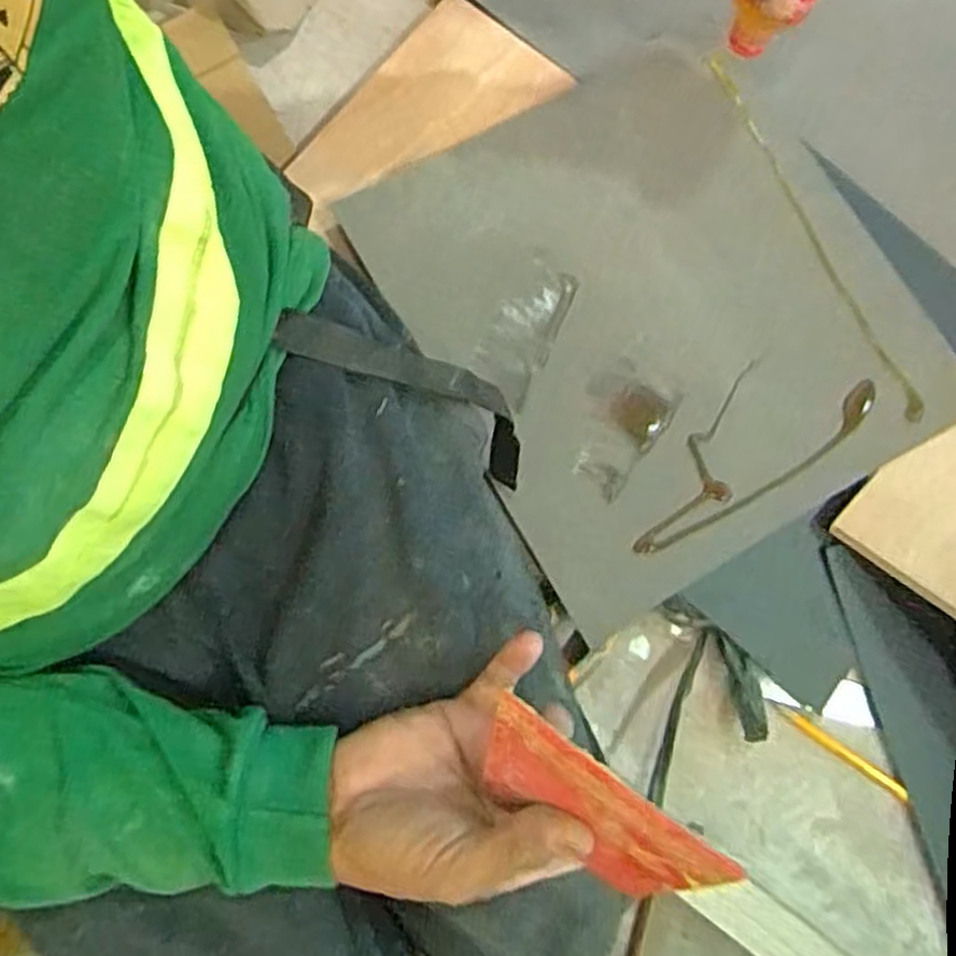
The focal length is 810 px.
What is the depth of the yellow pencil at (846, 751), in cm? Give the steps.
Opposite edges: (775, 705), (907, 798)
Physical size parallel to the image plane ~ 11.7 cm
Size in pixels = sqrt((907 - 775)**2 + (798 - 705)**2) = 161 px
Depth = focal length * physical size / size in pixels = 810 * 11.7 / 161 = 58.9 cm
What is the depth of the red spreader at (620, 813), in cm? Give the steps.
Opposite edges: (498, 700), (738, 882)
Physical size parallel to the image plane ~ 13.4 cm
Size in pixels = sqrt((738 - 498)**2 + (882 - 700)**2) = 301 px
Depth = focal length * physical size / size in pixels = 810 * 13.4 / 301 = 36.1 cm
